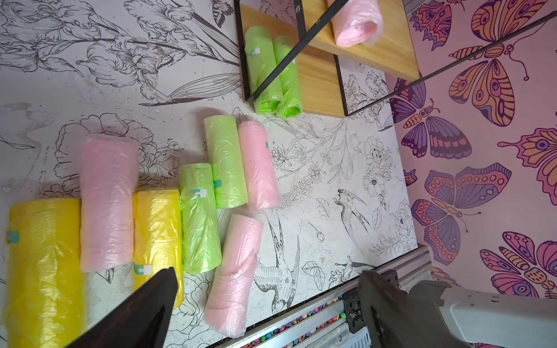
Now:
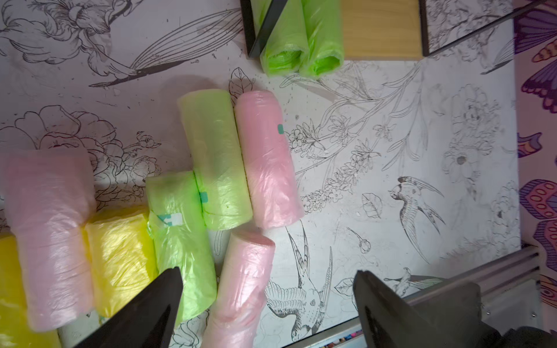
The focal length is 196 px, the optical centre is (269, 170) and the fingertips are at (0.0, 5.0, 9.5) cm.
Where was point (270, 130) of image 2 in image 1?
[261, 145]
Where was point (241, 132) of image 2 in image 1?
[242, 145]
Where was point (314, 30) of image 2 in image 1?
[286, 92]
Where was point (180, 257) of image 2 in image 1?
[204, 221]
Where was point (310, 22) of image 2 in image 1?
[284, 87]
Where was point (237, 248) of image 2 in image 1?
[239, 221]
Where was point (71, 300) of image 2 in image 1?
[121, 248]
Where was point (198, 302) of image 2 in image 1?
[210, 260]
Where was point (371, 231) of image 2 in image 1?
[324, 226]
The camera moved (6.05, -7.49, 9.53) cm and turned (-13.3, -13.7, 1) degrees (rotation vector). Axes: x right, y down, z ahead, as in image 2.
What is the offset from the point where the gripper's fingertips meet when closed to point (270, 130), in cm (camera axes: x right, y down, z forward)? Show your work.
In image 1: (261, 145)
Lens distortion: small
Without the rotation = (261, 145) rotated by (13.3, 13.7, -1) degrees = (309, 95)
Parallax in x = 309 - 270 = 39 px
Pixels from centre = 309 - 269 = 40 px
Depth = (focal length * move right - pixels from centre * move ahead) / parallax = (196 * 6.05 - 40 * 9.53) / 39 = (1185.8 - 381.2) / 39 = 804.6 / 39 = 20.6 cm
Right of the camera: about 0.1 cm
Down from the camera: about -3.9 cm
Offset = (right, down, depth) - fingertips = (0.1, -3.9, 20.6) - (0.0, 5.0, 9.5) = (0.1, -8.9, 11.1) cm
Would the fingertips close on that exact spot? no
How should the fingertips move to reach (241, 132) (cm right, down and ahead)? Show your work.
In image 1: (242, 145)
Lens distortion: small
Without the rotation = (242, 145) rotated by (13.3, 13.7, -1) degrees = (288, 97)
Parallax in x = 288 - 241 = 47 px
Pixels from centre = 288 - 269 = 19 px
Depth = (focal length * move right - pixels from centre * move ahead) / parallax = (196 * 6.05 - 19 * 9.53) / 47 = (1185.8 - 181.07) / 47 = 1004.73 / 47 = 21.4 cm
Right of the camera: about -3.1 cm
Down from the camera: about -3.9 cm
Offset = (right, down, depth) - fingertips = (-3.1, -3.9, 21.4) - (0.0, 5.0, 9.5) = (-3.1, -8.9, 11.9) cm
Would the fingertips close on that exact spot? no
